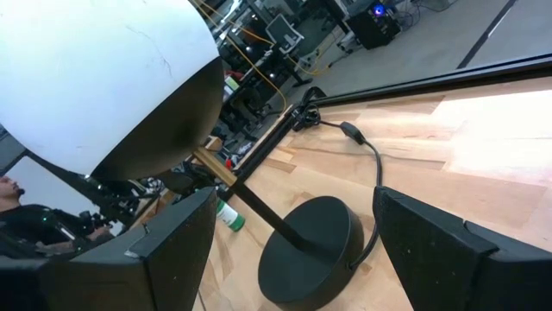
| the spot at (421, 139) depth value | 0.368m |
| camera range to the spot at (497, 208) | 0.238m |
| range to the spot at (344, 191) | 0.415m |
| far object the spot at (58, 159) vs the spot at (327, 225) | the spot at (327, 225) |
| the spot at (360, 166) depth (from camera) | 0.429m |
